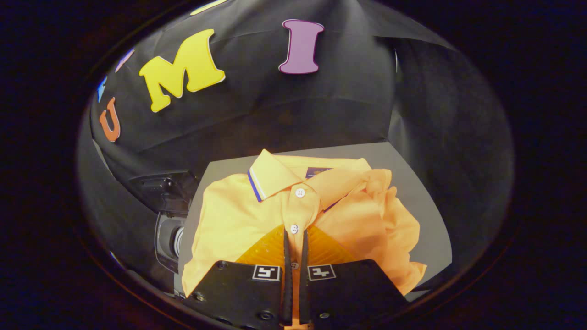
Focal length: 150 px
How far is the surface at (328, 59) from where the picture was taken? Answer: 36.5 cm
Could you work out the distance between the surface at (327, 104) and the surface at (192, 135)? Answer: 58.7 cm
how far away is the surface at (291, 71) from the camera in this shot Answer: 40.6 cm
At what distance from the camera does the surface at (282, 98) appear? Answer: 48.9 cm
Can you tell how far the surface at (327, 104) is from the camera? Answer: 51.3 cm
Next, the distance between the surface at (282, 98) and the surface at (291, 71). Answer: 12.5 cm
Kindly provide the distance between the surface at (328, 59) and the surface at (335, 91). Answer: 14.8 cm
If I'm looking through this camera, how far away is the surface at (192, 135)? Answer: 51.3 cm
